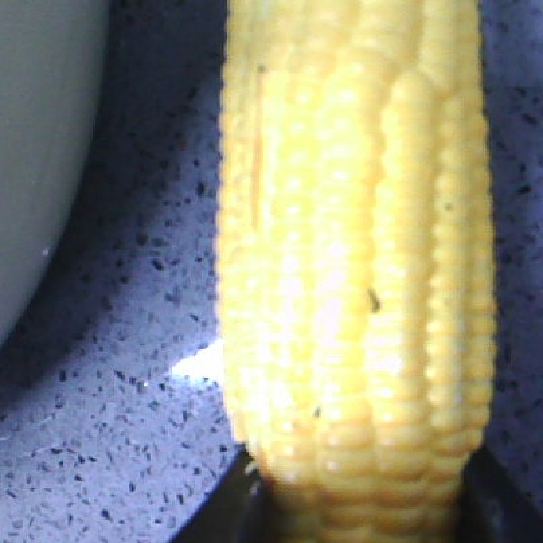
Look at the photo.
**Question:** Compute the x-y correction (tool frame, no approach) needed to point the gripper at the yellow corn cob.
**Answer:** 0.0 inches to the right, then 1.6 inches up

